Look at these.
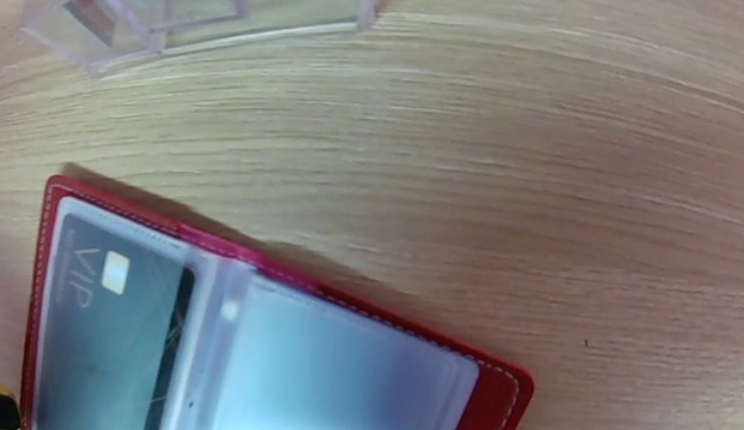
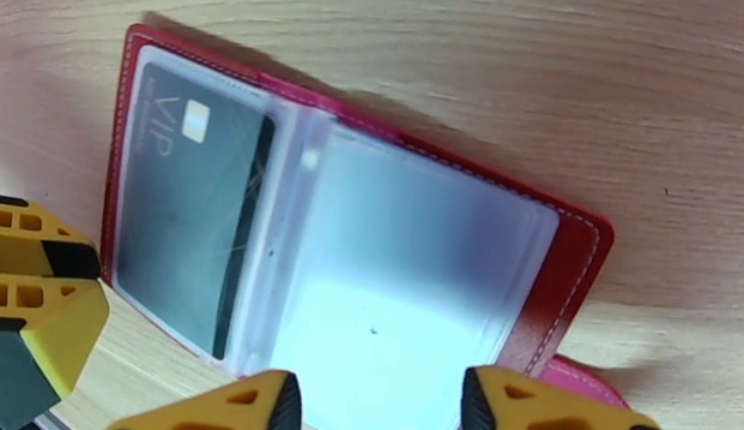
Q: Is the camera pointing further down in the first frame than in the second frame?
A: no
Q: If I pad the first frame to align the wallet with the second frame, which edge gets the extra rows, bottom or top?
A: bottom
